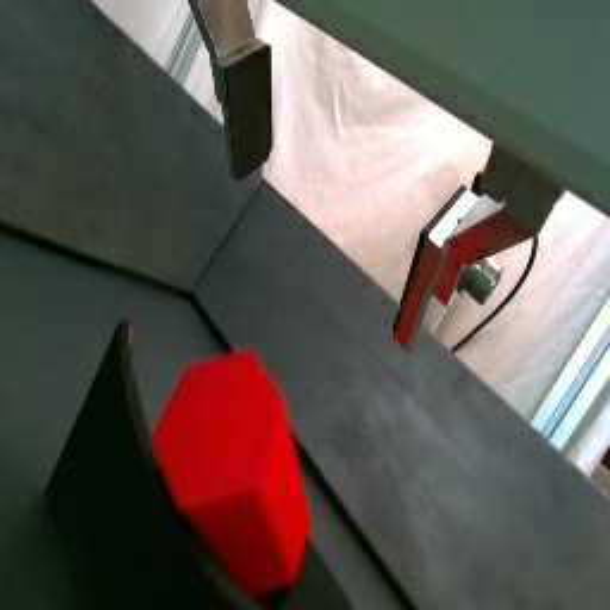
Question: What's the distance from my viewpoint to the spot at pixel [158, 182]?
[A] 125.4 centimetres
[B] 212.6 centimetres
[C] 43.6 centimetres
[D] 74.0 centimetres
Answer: [C] 43.6 centimetres

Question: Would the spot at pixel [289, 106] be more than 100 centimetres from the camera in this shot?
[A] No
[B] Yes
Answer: [A] No

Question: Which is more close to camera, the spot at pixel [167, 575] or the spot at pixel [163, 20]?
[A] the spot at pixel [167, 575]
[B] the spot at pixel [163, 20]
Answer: [A] the spot at pixel [167, 575]

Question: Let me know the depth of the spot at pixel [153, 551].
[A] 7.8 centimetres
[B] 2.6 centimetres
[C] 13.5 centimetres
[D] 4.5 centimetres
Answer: [C] 13.5 centimetres

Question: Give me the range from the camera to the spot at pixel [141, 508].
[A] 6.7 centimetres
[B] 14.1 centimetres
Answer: [B] 14.1 centimetres

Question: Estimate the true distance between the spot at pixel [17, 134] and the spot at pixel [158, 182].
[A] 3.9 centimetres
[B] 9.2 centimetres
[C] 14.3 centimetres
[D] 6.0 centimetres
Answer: [C] 14.3 centimetres

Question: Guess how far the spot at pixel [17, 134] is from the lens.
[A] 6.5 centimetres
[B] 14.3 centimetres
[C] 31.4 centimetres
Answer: [C] 31.4 centimetres

